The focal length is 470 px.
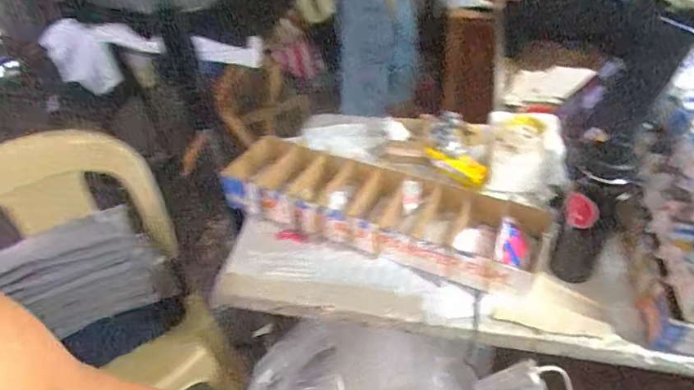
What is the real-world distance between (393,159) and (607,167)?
1.653ft

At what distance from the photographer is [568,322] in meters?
0.712

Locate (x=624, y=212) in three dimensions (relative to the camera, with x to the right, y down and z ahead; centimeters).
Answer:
(51.7, 3.2, 83.0)

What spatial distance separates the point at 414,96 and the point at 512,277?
218.7 centimetres

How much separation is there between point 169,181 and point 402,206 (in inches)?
69.79

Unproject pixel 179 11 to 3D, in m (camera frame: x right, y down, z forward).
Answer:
(-0.574, -0.636, 1.714)

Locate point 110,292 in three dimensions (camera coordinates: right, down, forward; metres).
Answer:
(-0.517, 0.217, 1.077)

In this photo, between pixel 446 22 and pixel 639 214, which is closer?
pixel 639 214

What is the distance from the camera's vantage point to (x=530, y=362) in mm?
772

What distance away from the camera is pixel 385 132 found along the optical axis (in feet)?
3.788

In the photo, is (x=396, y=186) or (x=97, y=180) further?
(x=97, y=180)

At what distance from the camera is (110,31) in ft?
5.335

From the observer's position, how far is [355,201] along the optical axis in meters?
0.938

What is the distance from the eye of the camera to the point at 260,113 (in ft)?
9.340

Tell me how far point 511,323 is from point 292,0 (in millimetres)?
2280

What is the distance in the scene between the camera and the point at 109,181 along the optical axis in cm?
122.1

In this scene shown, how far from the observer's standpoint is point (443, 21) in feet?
7.792

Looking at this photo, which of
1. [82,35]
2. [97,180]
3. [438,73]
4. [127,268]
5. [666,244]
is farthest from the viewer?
[438,73]

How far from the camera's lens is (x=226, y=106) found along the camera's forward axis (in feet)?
8.341

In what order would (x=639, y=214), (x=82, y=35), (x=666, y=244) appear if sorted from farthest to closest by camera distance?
(x=82, y=35) > (x=639, y=214) > (x=666, y=244)

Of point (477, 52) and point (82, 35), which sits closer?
point (82, 35)

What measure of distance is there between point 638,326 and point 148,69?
2.112 meters

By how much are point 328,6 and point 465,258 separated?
214.0cm
